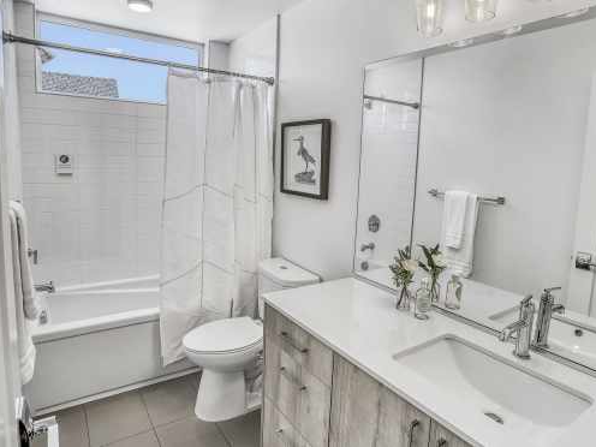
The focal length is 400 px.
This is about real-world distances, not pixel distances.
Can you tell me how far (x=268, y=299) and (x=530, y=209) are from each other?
1.07 meters

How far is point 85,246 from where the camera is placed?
10.4 feet

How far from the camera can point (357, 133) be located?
2.14 meters

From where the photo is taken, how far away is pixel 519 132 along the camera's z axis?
1403 mm

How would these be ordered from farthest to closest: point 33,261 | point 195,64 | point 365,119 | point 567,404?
point 195,64, point 33,261, point 365,119, point 567,404

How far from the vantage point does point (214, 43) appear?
337 cm

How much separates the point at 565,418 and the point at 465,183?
0.84 metres

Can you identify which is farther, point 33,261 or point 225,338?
point 33,261

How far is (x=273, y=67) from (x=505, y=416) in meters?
2.40

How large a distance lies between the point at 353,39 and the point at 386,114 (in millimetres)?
483

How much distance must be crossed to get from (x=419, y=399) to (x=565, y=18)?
1240mm

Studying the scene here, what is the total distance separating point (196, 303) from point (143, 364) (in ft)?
1.64

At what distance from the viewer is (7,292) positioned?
0.66 m

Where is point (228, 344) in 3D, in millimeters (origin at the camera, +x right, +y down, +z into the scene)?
(-374, 654, 2194)

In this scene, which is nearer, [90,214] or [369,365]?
[369,365]

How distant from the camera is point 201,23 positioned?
293cm

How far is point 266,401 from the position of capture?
184 centimetres

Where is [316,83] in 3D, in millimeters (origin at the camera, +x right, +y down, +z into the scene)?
(111, -831, 2403)

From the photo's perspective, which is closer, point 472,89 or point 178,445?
point 472,89

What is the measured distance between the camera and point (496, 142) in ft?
4.84

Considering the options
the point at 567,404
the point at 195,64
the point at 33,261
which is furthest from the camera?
the point at 195,64

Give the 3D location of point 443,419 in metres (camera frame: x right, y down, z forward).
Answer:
(0.36, 0.49, 1.01)

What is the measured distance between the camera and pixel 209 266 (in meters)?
2.65
